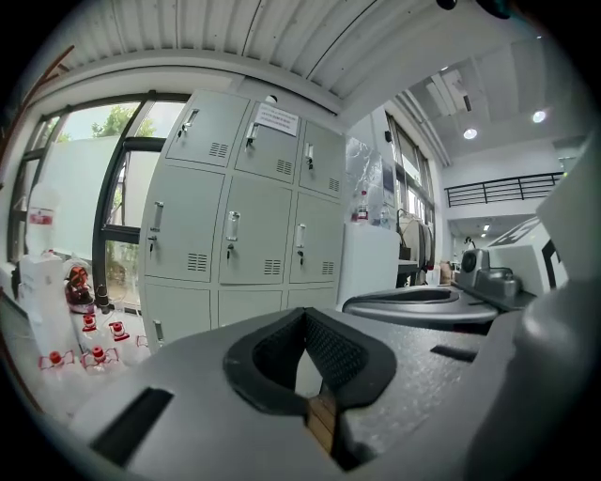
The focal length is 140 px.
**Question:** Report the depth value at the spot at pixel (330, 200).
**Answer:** 71.8 centimetres

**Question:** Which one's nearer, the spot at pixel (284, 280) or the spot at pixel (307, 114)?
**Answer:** The spot at pixel (284, 280)

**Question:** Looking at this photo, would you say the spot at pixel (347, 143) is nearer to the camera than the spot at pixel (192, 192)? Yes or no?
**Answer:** No

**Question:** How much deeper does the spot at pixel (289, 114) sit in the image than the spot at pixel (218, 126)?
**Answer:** 15.0 centimetres

